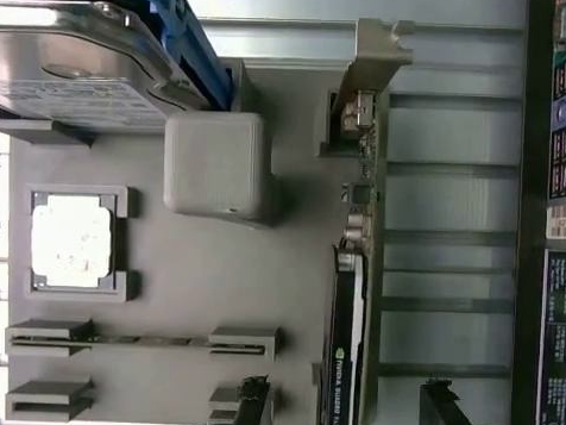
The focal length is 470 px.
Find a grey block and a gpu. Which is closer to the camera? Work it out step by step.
Grey block: pixel (218, 163), depth ≈ 13.0 cm
Gpu: pixel (348, 333), depth ≈ 19.9 cm
Depths: 13.0 < 19.9
Closer to the camera: grey block
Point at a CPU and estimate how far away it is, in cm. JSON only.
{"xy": [75, 241], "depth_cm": 25.6}
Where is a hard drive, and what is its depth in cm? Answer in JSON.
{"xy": [48, 66], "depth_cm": 15.7}
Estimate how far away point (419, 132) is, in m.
0.28
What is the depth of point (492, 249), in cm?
27.7
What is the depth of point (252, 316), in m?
0.27
